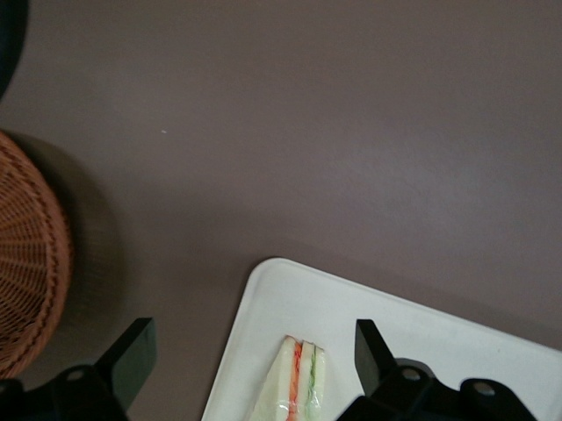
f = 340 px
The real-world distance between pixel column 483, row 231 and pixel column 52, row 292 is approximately 17.2 inches.
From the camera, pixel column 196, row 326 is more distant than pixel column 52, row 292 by 2.2 inches.
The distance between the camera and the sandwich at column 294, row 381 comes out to 14.0 inches.
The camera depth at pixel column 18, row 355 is 13.0 inches.
